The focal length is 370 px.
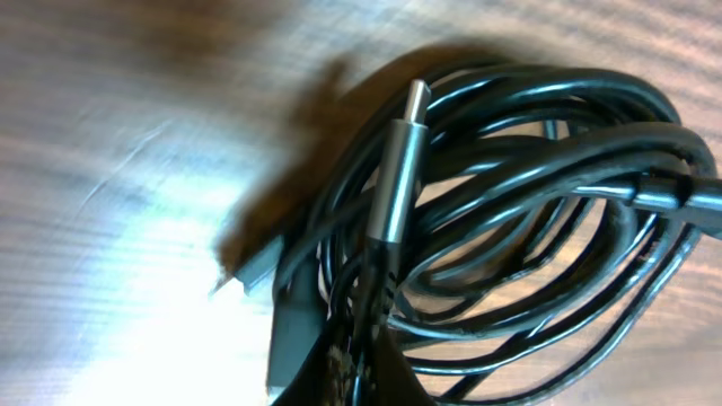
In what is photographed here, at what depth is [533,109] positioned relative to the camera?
9.4cm

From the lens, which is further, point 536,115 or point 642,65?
point 642,65

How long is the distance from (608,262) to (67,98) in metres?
0.15

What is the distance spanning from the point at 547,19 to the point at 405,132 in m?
0.06

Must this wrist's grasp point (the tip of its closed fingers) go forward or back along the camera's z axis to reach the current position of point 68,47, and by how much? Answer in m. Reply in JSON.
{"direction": "back", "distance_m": 0.021}

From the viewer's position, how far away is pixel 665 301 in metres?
0.22

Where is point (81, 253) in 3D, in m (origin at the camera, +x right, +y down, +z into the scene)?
(-0.077, 0.013, 0.099)

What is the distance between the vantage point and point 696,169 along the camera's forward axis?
9.4 centimetres

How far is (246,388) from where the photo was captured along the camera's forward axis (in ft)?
0.51

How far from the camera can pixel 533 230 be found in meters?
0.14

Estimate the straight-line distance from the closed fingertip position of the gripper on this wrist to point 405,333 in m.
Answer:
0.03

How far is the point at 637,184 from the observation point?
8.4cm

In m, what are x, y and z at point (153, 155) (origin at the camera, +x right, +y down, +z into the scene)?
(-0.052, -0.012, 0.090)

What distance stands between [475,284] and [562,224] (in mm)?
41

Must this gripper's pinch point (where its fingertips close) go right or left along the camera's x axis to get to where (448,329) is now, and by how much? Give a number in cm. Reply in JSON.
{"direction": "right", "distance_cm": 2.9}

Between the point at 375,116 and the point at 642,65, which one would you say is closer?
the point at 375,116

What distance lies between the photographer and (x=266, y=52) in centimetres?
8.5

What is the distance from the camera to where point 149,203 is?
0.318 ft

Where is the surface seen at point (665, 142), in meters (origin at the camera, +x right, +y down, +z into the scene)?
(0.071, -0.014, 0.084)

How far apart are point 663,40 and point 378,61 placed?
9.4 centimetres

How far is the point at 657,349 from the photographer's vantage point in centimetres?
26.5

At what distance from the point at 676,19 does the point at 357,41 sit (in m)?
0.10

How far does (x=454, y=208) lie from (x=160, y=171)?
0.243ft

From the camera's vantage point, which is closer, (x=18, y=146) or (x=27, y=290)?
(x=18, y=146)

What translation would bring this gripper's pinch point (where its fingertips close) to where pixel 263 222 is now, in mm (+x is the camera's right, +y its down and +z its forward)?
(-29, -28, 15)
